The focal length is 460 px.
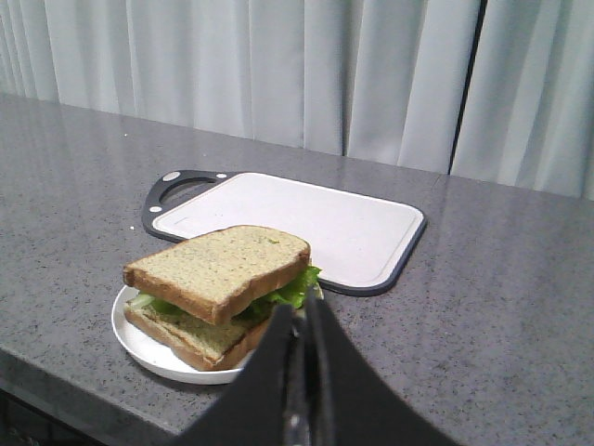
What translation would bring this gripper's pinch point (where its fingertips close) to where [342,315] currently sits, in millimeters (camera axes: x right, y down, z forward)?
(42, 64, 311)

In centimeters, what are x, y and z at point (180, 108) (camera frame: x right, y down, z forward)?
(-25.0, -22.8, 100.8)

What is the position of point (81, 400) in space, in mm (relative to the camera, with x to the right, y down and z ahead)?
(-160, 140, 346)

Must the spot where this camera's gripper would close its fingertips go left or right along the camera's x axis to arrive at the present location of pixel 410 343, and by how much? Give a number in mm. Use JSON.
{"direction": "right", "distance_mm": 98}

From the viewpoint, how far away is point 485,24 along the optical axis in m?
0.69

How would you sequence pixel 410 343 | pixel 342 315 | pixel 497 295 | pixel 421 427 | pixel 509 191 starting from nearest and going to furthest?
1. pixel 421 427
2. pixel 410 343
3. pixel 342 315
4. pixel 497 295
5. pixel 509 191

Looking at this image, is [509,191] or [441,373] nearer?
[441,373]

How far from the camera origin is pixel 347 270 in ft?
1.59

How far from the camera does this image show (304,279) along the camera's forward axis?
403mm

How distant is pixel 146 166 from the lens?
0.78 meters

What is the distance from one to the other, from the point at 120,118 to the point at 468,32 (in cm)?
75.6

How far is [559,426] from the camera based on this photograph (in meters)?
0.32

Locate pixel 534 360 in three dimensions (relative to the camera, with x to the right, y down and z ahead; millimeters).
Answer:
(200, 123, 385)

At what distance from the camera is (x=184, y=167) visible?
77.8 centimetres

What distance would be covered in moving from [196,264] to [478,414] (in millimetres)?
242

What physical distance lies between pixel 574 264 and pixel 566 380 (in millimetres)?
214

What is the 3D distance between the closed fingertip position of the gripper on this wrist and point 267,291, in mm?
251

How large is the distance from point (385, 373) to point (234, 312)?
0.13 metres

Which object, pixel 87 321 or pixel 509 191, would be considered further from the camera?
pixel 509 191

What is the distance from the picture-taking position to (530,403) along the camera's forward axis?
0.34m

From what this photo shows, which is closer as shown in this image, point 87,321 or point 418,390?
point 418,390

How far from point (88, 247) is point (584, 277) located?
0.56 metres

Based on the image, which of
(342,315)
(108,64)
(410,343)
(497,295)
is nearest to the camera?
(410,343)

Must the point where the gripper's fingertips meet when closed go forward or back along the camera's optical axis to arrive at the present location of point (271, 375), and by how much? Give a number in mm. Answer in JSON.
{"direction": "back", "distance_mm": 37}

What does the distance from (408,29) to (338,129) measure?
0.21 metres

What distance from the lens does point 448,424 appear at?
12.68 inches

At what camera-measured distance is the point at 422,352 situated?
38.7 cm
